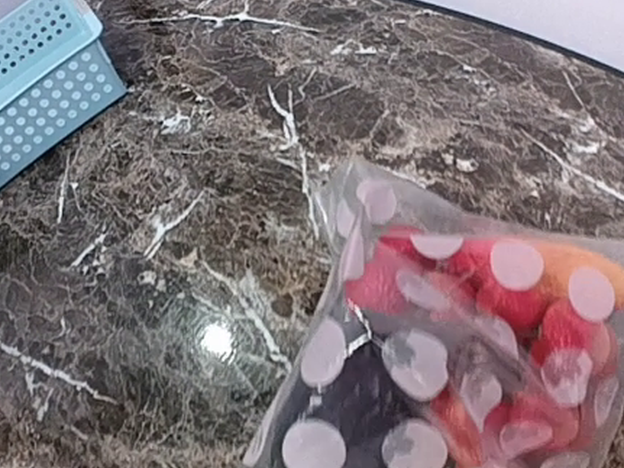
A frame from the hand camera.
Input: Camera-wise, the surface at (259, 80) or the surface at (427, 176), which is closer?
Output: The surface at (427, 176).
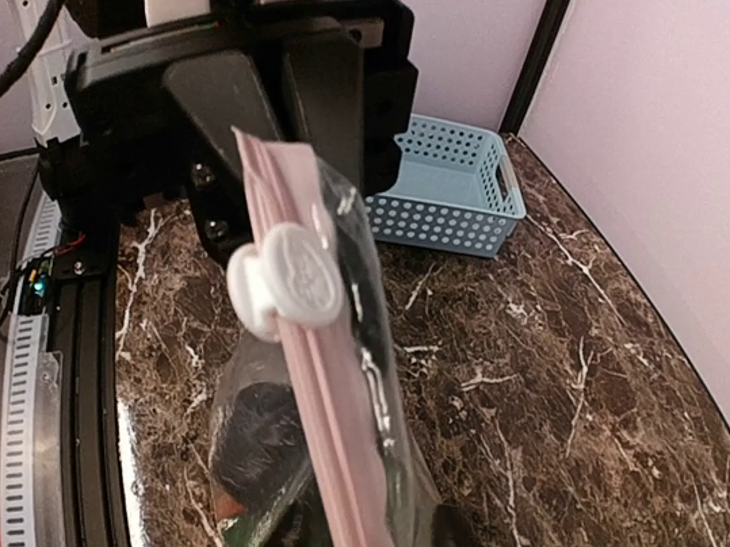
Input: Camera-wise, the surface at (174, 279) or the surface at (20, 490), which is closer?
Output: The surface at (20, 490).
